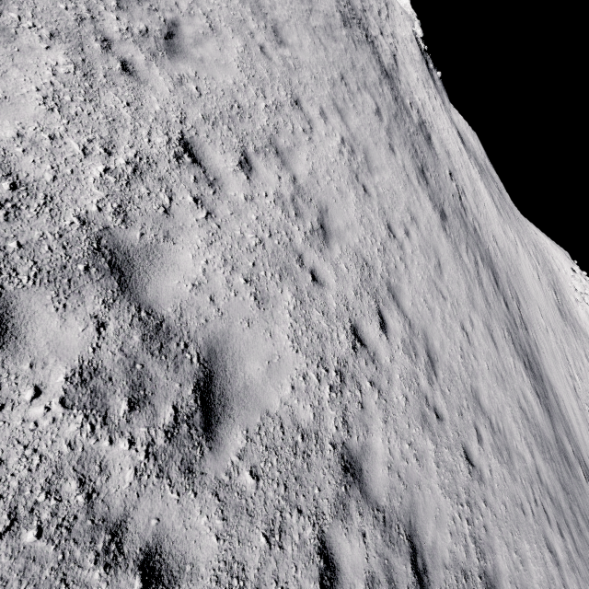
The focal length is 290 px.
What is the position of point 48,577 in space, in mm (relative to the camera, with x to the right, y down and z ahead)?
(-1658, 1906, 1983)

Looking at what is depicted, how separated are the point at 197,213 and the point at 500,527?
8.72 m

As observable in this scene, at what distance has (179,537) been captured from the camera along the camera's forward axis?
2.55 meters

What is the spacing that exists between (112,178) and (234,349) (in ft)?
8.11

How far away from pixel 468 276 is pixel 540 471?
702 cm

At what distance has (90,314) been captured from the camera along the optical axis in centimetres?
278

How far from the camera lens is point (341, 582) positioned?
3393 mm

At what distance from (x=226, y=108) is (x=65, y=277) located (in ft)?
14.0

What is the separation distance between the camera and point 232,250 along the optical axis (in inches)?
166

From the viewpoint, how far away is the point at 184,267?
3627mm

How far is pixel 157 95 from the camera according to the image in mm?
4367

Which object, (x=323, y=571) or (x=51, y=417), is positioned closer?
(x=51, y=417)

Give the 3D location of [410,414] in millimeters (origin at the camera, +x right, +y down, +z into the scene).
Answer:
(2241, 2311, 5668)

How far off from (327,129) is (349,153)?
2.95ft

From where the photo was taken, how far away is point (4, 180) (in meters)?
2.74

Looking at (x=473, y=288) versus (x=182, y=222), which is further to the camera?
(x=473, y=288)

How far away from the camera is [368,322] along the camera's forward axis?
19.3 feet

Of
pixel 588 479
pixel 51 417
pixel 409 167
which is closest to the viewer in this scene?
pixel 51 417

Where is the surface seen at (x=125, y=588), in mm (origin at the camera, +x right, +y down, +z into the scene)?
(-1266, 2204, 2207)

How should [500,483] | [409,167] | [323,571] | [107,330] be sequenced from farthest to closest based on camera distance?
[409,167]
[500,483]
[323,571]
[107,330]

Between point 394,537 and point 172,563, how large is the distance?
327 cm

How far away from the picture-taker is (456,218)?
14.2 meters
